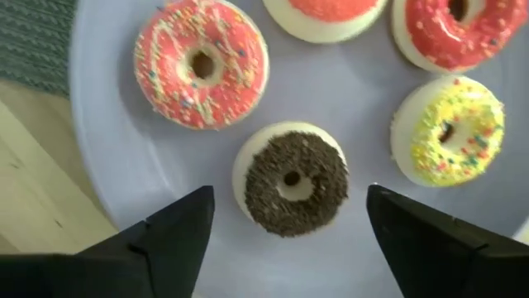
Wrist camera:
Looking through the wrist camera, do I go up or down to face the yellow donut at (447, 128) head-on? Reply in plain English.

To be aimed dead at the yellow donut at (447, 128), I should move in my camera view up.

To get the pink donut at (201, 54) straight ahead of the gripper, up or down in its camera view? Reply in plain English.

In the wrist camera frame, the gripper points at the pink donut at (201, 54) by going up.

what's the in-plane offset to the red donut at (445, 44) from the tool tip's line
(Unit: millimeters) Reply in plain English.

To point right at the red donut at (445, 44), I need to shift 57 mm to the right and 58 mm up.

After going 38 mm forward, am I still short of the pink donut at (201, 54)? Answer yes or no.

No

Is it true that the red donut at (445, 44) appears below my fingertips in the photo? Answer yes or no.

No.

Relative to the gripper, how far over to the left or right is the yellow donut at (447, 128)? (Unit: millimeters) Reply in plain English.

The left-right offset of the yellow donut at (447, 128) with respect to the end effector is 69 mm to the right.

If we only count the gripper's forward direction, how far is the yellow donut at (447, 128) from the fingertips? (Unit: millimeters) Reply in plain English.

The remaining forward travel before the fingers are even with the yellow donut at (447, 128) is 18 mm.

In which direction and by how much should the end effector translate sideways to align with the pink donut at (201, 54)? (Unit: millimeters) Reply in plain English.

Centering the tool tip on the pink donut at (201, 54) calls for a sideways translation of 37 mm to the left.

